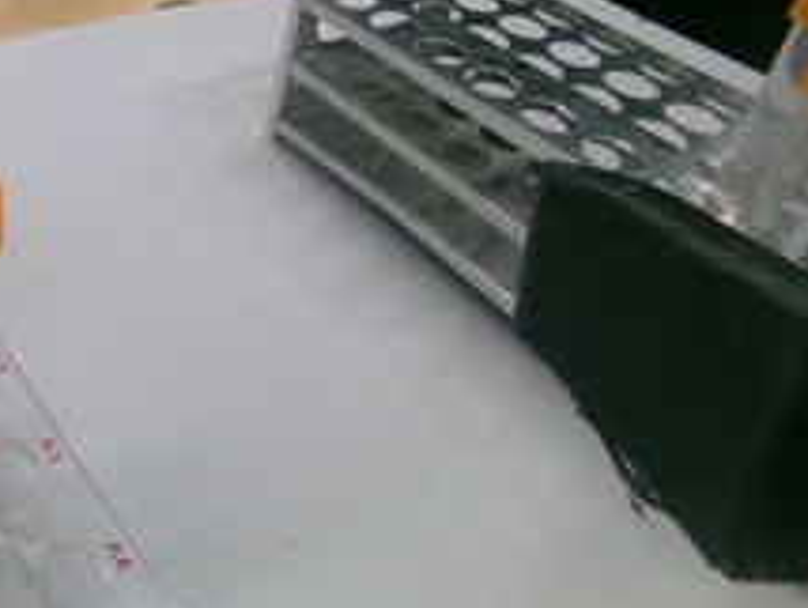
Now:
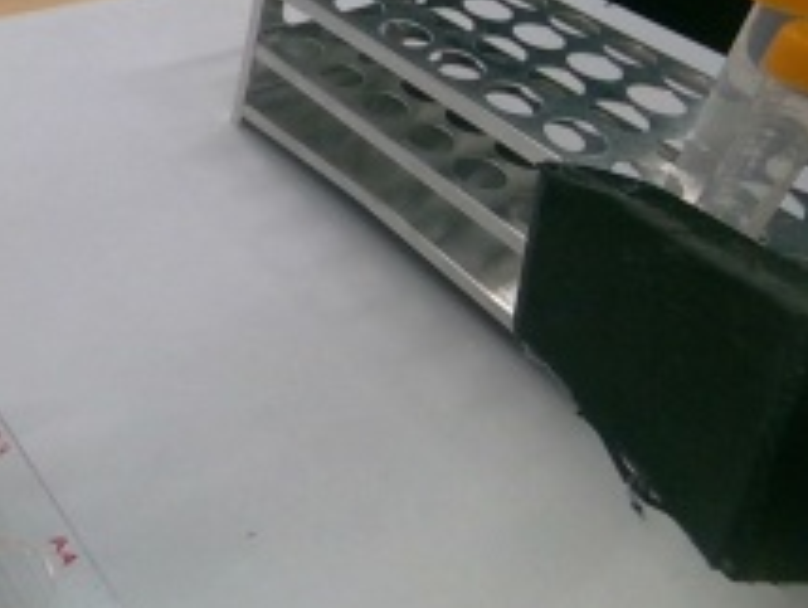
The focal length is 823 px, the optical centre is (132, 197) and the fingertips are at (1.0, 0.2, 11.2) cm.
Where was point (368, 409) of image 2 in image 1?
[404, 423]
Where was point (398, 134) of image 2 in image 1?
[432, 149]
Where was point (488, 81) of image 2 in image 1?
[524, 99]
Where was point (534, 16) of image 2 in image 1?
[569, 35]
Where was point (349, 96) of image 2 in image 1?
[382, 111]
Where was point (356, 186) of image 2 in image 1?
[391, 202]
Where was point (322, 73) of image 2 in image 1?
[356, 89]
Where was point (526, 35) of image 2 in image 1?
[562, 54]
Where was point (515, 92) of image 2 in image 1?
[551, 110]
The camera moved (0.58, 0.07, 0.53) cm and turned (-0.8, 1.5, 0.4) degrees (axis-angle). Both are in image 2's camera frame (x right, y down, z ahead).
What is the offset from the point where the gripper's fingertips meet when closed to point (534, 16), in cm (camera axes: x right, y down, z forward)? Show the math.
Match in image 1: (569, 35)
Lens distortion: small
Without the rotation = (569, 35) rotated by (0.8, -1.5, -0.4) degrees = (542, 22)
Parallax in x = 542 - 534 = 8 px, too small to triangulate
Depth ≈ 30.9 cm
Right of the camera = (x - centre x) × depth / focal length = (534 - 132) × 30.9 / 823 = 15.1 cm
Down from the camera = (y - centre y) × depth / focal length = (16 - 197) × 30.9 / 823 = -6.8 cm
Offset = (right, down, depth) - fingertips = (15.1, -6.8, 30.9) - (1.0, 0.2, 11.2) = (14.1, -7.0, 19.7) cm
If I closed now, would that point be between the fingertips? no
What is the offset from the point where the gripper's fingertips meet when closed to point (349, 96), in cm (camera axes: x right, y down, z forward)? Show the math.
Match in image 1: (382, 111)
Lens distortion: small
Without the rotation = (382, 111) rotated by (0.8, -1.5, -0.4) degrees = (358, 98)
Parallax in x = 358 - 349 = 9 px, too small to triangulate
Depth ≈ 31.1 cm
Right of the camera = (x - centre x) × depth / focal length = (349 - 132) × 31.1 / 823 = 8.2 cm
Down from the camera = (y - centre y) × depth / focal length = (96 - 197) × 31.1 / 823 = -3.8 cm
Offset = (right, down, depth) - fingertips = (8.2, -3.8, 31.1) - (1.0, 0.2, 11.2) = (7.2, -4.0, 19.9) cm
If I closed now, would that point be between the fingertips? no
